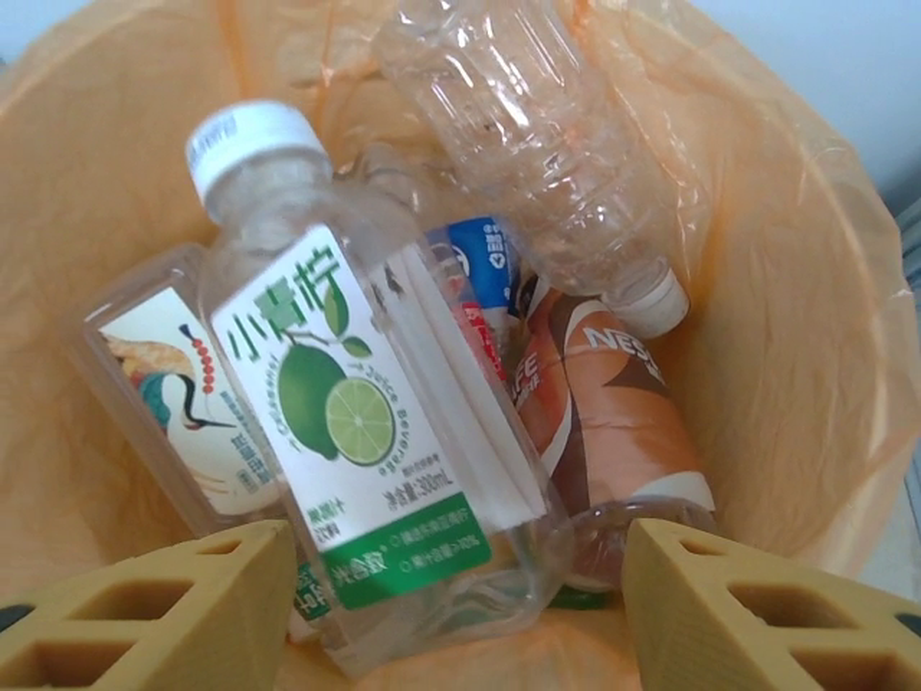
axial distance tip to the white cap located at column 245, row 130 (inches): 4
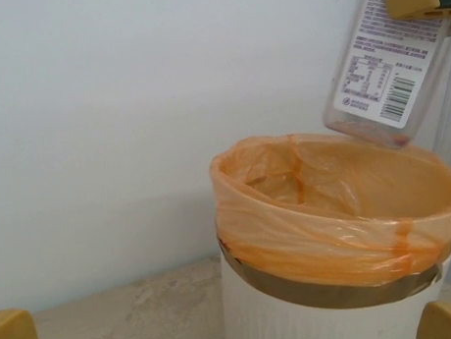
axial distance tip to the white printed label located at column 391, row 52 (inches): 8
